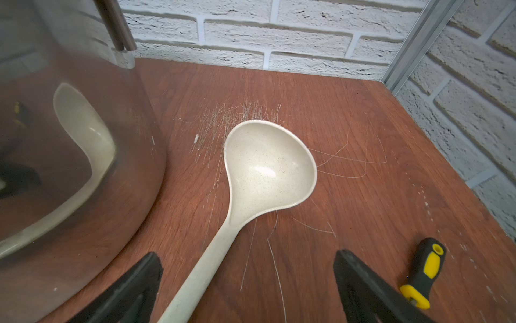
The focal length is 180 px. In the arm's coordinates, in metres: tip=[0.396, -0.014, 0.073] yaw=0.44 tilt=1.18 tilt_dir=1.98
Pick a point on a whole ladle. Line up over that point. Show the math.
Whole ladle: pixel (271, 169)
Spot straight below the gripper: (245, 284)
Gap right in the image ~ 0.026 m
Gap up in the image ~ 0.102 m
Image right, in the arm's axes = (cos(yaw), sin(yaw)) = (cos(0.44), sin(0.44)) = (0.905, 0.426)
Image up, in the arm's axes = (-sin(yaw), cos(yaw)) = (-0.426, 0.905)
Move = gap right * image right + gap up * image up = 0.026 * (0.905, 0.426) + 0.102 * (-0.426, 0.905) = (-0.020, 0.103) m
Goal = tip + move = (0.396, -0.014) + (-0.020, 0.103) = (0.376, 0.089) m
Length of the move = sqrt((-0.020)**2 + 0.103**2) = 0.105 m
Lined up already (within 0.02 m)? 0.105 >= 0.02, so no
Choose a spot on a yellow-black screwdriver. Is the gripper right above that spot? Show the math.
Yellow-black screwdriver: pixel (430, 252)
Spot straight below the gripper: (245, 284)
Gap right in the image ~ 0.161 m
Gap up in the image ~ 0.023 m
Image right, in the arm's axes = (cos(yaw), sin(yaw)) = (cos(0.44), sin(0.44)) = (0.905, 0.426)
Image up, in the arm's axes = (-sin(yaw), cos(yaw)) = (-0.426, 0.905)
Move = gap right * image right + gap up * image up = 0.161 * (0.905, 0.426) + 0.023 * (-0.426, 0.905) = (0.136, 0.089) m
Goal = tip + move = (0.396, -0.014) + (0.136, 0.089) = (0.532, 0.075) m
Length of the move = sqrt(0.136**2 + 0.089**2) = 0.163 m
Lined up (within 0.02 m)? 0.163 >= 0.02, so no
